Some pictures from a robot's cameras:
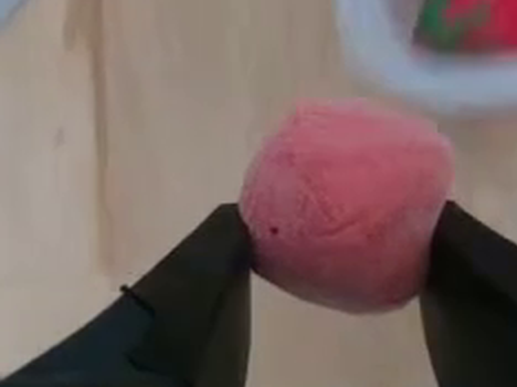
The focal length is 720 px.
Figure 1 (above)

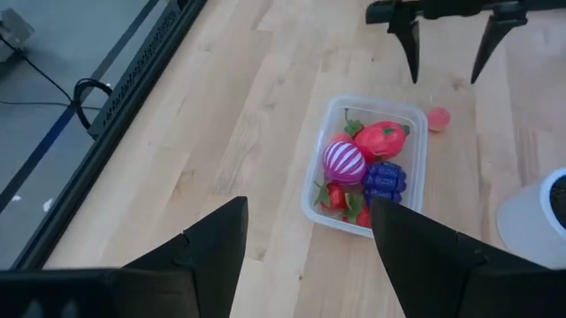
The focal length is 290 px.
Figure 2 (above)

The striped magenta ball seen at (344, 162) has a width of five centimetres.
